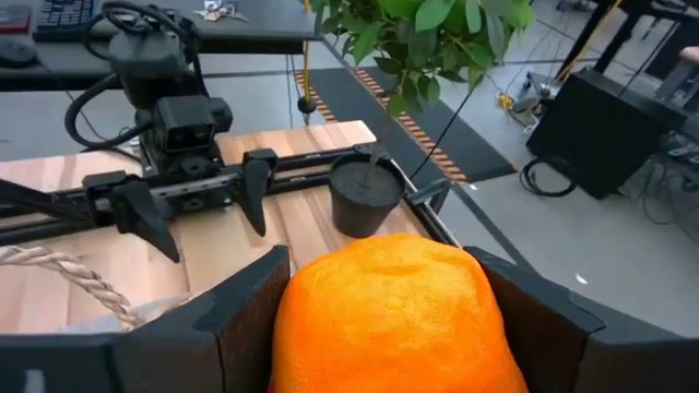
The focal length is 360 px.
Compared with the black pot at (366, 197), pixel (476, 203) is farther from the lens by 5.1 feet.
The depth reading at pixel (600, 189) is 7.4 feet.
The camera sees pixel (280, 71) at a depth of 9.4 feet.
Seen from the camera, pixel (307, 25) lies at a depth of 2.8 feet.
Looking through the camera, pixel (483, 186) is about 7.3 feet away.
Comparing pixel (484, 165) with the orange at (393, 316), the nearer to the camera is the orange at (393, 316).
